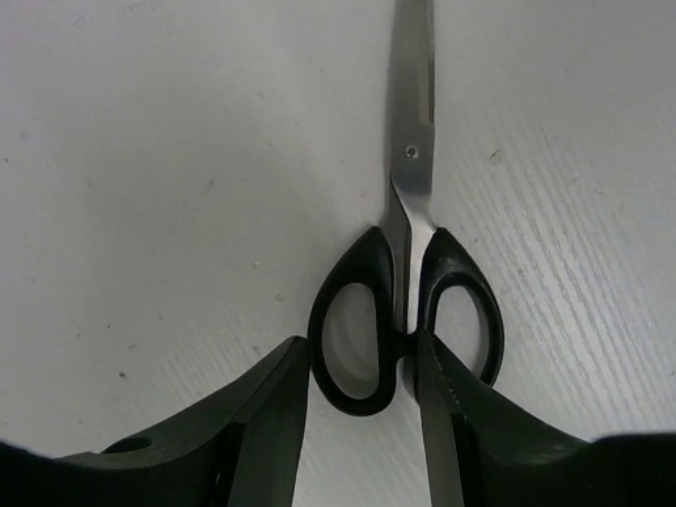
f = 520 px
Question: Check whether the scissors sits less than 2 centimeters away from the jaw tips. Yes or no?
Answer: No.

